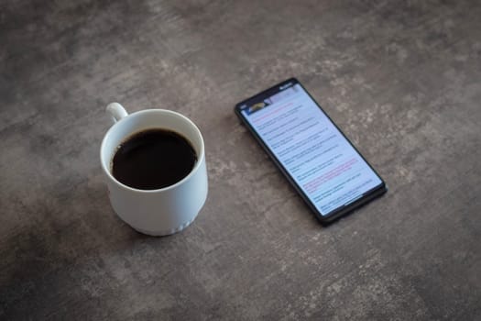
In the comparison between the smartphone and the white ceramic mug, the closer to the camera is the white ceramic mug.
The mug rim lies at roughly 652 mm from the camera.
In camera coordinates, the spot at x=202, y=113 has a depth of 752 mm.
From the lens, the black coffee is about 653 mm away.
The camera depth at the spot at x=398, y=55 is 796 mm.
The spot at x=3, y=250 sits 675 mm from the camera.
The direct distance between the spot at x=456, y=159 and the black coffee at x=153, y=160 works out to 265 mm.
Looking through the camera, the spot at x=456, y=159 is about 732 mm away.
